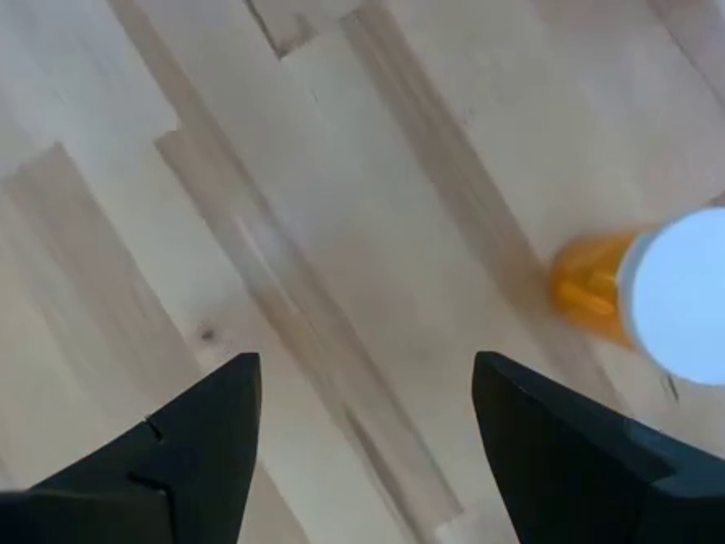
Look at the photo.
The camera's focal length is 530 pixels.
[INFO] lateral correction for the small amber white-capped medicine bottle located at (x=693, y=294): right
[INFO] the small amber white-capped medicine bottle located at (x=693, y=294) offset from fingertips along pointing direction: 2.8 centimeters
